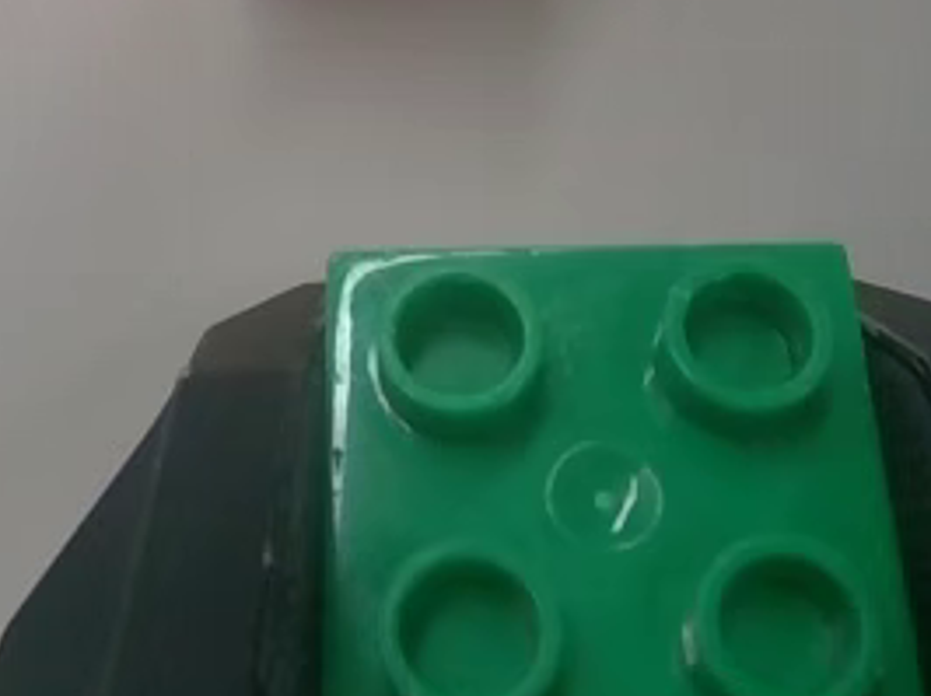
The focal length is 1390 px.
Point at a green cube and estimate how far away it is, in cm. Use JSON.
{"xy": [617, 543], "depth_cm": 7.3}
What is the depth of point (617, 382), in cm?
7.7
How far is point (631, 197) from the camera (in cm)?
12.5
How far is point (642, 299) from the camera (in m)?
0.079
